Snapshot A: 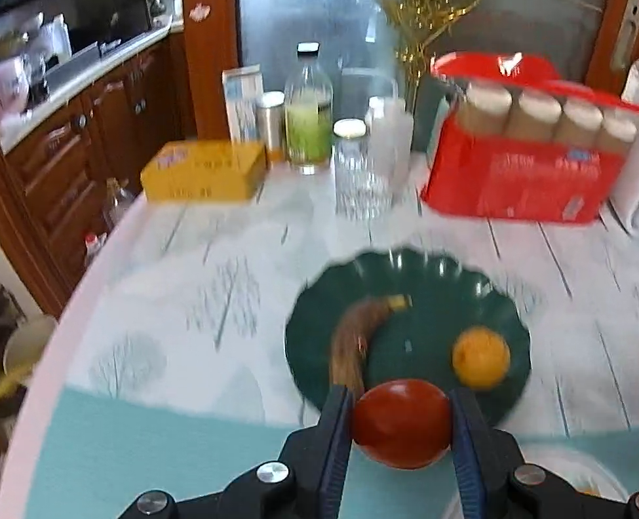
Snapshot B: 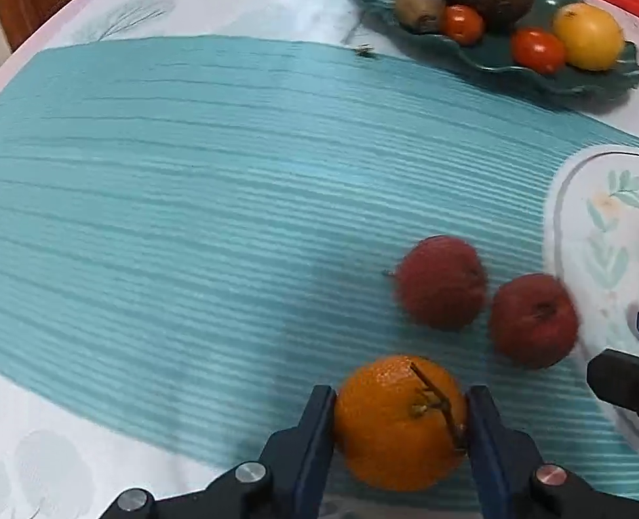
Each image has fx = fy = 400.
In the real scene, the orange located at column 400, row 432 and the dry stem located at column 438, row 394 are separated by 1.4 centimetres, point to point.
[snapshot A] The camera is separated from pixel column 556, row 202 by 50.2 centimetres.
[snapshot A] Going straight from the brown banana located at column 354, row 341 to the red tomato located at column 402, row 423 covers 25.3 centimetres.
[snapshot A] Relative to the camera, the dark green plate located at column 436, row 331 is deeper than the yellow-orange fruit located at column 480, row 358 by 7.3 centimetres.
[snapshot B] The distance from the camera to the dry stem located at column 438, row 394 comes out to 9.6 centimetres.
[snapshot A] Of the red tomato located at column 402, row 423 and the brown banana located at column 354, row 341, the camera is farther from the brown banana.
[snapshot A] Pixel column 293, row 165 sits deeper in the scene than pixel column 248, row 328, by 22.1 centimetres.
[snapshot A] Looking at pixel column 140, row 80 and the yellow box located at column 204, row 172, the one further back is pixel column 140, row 80.
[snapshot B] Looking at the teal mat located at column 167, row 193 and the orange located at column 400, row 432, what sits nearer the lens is the orange.
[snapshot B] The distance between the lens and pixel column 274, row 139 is 18.6 centimetres.
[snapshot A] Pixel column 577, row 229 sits 52.8 centimetres from the camera.
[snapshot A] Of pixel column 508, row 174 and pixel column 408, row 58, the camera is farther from pixel column 408, row 58.
